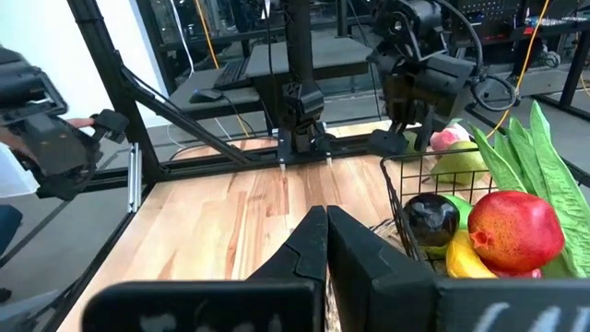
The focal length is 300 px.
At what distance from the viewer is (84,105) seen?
9.439 feet

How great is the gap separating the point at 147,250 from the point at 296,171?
1.084 ft

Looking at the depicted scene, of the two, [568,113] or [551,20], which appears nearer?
[551,20]

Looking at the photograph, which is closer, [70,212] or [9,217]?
[9,217]

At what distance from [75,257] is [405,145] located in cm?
202.0

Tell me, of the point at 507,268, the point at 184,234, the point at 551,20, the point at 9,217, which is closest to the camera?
the point at 507,268

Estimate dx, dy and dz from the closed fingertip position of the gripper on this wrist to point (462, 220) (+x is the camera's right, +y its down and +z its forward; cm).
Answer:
(18.5, 4.8, 25.2)

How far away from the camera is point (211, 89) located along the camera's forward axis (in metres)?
1.033

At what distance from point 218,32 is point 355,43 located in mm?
2600

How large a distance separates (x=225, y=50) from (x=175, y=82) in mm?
724

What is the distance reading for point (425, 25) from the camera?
404mm

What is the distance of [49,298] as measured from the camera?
138.1cm

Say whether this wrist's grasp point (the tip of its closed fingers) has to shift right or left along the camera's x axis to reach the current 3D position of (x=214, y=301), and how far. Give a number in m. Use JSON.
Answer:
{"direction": "left", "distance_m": 0.021}

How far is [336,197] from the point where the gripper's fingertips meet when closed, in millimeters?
466

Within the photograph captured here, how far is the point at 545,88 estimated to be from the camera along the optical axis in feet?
10.523

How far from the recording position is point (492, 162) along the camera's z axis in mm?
380

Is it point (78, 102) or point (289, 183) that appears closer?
point (289, 183)

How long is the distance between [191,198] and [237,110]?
466 millimetres

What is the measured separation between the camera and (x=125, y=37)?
3077 mm

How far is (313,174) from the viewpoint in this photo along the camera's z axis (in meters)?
0.649

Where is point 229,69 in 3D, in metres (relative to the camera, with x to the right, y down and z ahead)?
(-0.316, -0.422, 1.304)

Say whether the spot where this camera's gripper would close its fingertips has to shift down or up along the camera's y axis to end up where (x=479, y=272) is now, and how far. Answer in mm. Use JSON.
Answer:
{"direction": "down", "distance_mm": 87}

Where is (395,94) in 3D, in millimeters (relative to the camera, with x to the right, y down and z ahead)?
(151, -115, 480)

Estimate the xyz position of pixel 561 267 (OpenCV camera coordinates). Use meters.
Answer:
(0.261, 0.102, 0.296)

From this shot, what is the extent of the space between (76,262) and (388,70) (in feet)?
6.613

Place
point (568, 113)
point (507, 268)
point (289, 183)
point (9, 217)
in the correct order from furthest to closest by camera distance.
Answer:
point (568, 113) > point (9, 217) > point (289, 183) > point (507, 268)

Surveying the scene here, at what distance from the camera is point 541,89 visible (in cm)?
321.5
